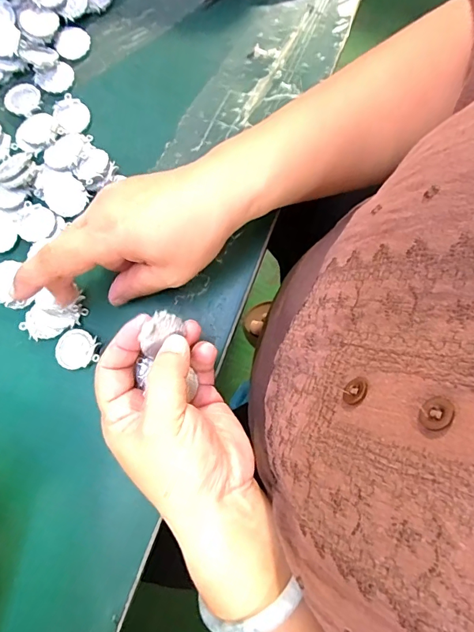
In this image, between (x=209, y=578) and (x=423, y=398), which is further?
(x=209, y=578)

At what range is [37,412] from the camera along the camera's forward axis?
28.3cm

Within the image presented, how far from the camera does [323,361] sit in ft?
0.68

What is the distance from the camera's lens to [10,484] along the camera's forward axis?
27.4 centimetres

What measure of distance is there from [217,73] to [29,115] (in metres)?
0.15

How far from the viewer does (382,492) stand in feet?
0.50

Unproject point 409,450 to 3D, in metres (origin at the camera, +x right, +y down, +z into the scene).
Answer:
(0.063, 0.049, 0.152)

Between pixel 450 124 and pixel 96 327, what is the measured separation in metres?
0.24

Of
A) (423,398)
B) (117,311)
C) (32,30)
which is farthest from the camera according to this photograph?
(32,30)

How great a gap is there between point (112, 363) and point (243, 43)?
0.27 meters

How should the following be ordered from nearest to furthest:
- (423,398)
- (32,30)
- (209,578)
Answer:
1. (423,398)
2. (209,578)
3. (32,30)

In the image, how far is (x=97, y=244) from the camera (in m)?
0.22

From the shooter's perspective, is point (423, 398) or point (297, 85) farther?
point (297, 85)

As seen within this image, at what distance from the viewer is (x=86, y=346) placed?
283 millimetres

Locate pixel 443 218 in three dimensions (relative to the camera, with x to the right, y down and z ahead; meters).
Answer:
(0.085, -0.040, 0.171)

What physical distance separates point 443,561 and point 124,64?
37.5 cm

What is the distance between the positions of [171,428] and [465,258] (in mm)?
151

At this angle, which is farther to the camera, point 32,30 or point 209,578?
point 32,30

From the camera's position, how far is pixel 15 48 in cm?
31.8

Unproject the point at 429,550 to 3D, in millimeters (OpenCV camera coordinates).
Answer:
(63, 77, 136)

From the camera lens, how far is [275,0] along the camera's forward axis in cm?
33.6

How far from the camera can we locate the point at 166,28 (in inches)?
13.31

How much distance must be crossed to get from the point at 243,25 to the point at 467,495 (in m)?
0.36
